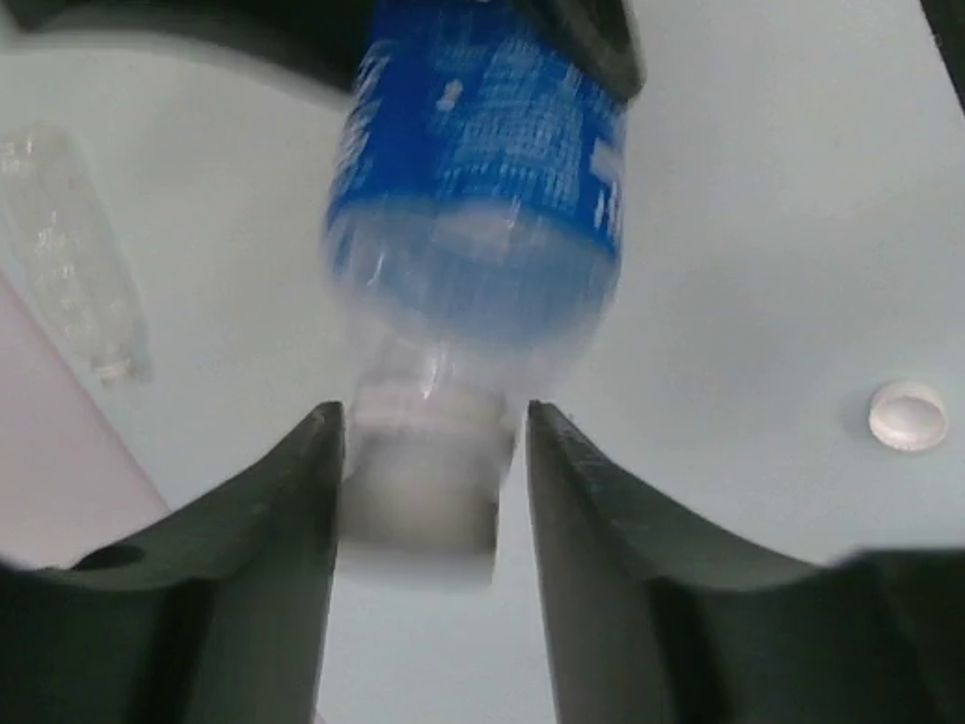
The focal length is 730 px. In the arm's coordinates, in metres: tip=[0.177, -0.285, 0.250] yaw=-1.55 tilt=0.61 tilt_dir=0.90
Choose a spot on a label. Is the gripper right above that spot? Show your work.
Label: pixel (470, 112)
Going straight down, the gripper lands at: (436, 408)
Gap right in the image ≈ -0.007 m, ignoring height (the point only appears right of the landing spot because of the viewpoint)
Gap up in the image ≈ 0.053 m
Image right, in the arm's axes = (cos(yaw), sin(yaw)) = (cos(-1.55), sin(-1.55)) = (0.021, -1.000)
Image up, in the arm's axes = (-sin(yaw), cos(yaw)) = (1.000, 0.021)
Move = gap right * image right + gap up * image up = -0.007 * (0.021, -1.000) + 0.053 * (1.000, 0.021) = (0.053, 0.008) m
New position = tip + move = (0.177, -0.285) + (0.053, 0.008) = (0.230, -0.277) m
Length of the move = sqrt(0.053^2 + 0.008^2) = 0.054 m
Lined up (within 0.02 m)? 0.054 >= 0.02, so no
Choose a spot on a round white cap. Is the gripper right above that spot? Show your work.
Round white cap: pixel (910, 419)
Going straight down, the gripper lands at: (436, 408)
Gap right in the image ≈ 0.122 m
Gap up in the image ≈ -0.118 m
Image right, in the arm's axes = (cos(yaw), sin(yaw)) = (cos(-1.55), sin(-1.55)) = (0.021, -1.000)
Image up, in the arm's axes = (-sin(yaw), cos(yaw)) = (1.000, 0.021)
Move = gap right * image right + gap up * image up = 0.122 * (0.021, -1.000) + (-0.118) * (1.000, 0.021) = (-0.115, -0.124) m
New position = tip + move = (0.177, -0.285) + (-0.115, -0.124) = (0.062, -0.409) m
Length of the move = sqrt((-0.115)^2 + (-0.124)^2) = 0.169 m
Lined up (within 0.02 m)? 0.169 >= 0.02, so no
